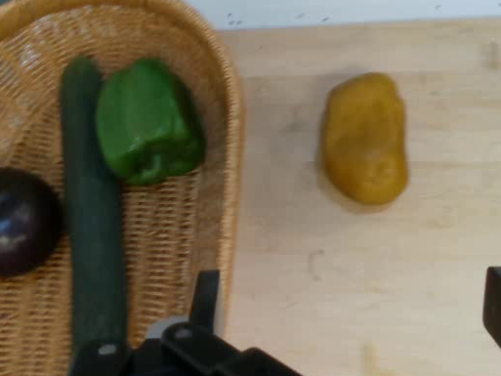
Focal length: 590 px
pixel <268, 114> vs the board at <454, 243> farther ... pixel <268, 114>
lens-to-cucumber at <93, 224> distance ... 0.404 m
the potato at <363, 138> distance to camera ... 0.389 m
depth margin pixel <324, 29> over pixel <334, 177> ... 0.076 m
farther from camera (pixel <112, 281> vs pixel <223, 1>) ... pixel <223, 1>
